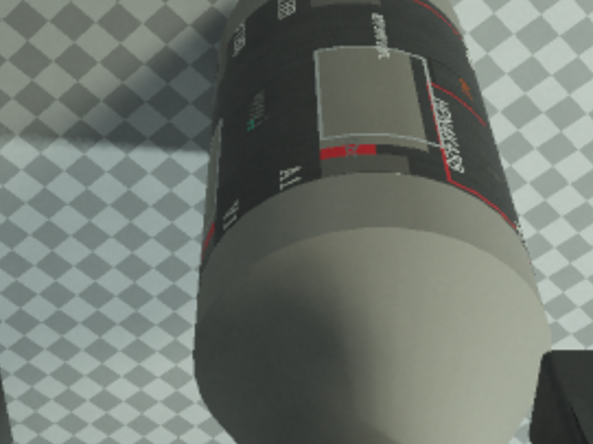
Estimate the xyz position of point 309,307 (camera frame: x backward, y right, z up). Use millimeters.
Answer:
(-175, 2, -14)

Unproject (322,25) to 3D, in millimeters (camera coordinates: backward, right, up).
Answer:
(-232, 6, 43)

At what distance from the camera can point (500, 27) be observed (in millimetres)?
275

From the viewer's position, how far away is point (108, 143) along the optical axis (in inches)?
11.65

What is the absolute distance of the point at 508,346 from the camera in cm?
18.1

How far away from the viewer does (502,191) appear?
0.206 meters

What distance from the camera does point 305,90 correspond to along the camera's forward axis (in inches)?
8.41

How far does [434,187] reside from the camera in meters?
0.189

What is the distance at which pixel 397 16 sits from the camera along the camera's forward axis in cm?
23.7

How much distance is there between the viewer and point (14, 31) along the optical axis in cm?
27.3

